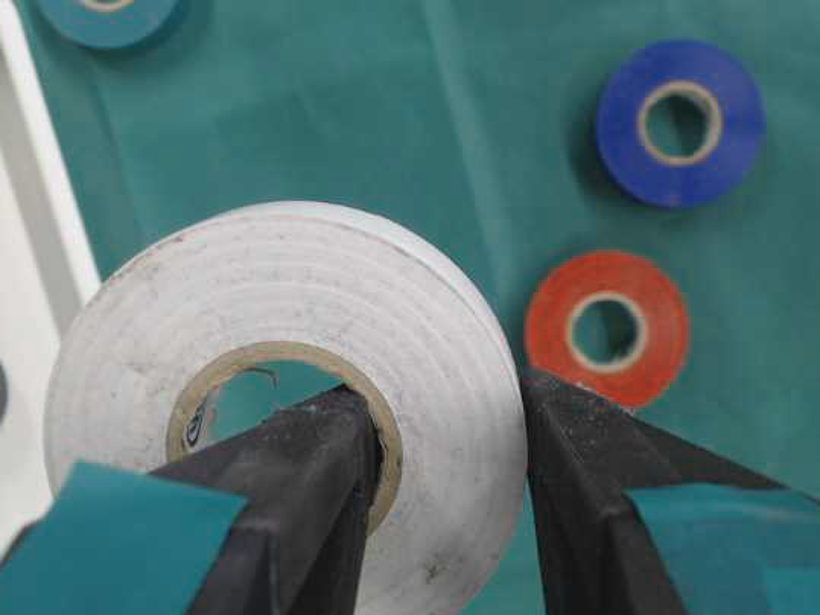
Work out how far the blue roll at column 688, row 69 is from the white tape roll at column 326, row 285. 35.0 cm.
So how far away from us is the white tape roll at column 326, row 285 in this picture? 14.1 cm.
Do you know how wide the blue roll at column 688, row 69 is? 7.6 cm.
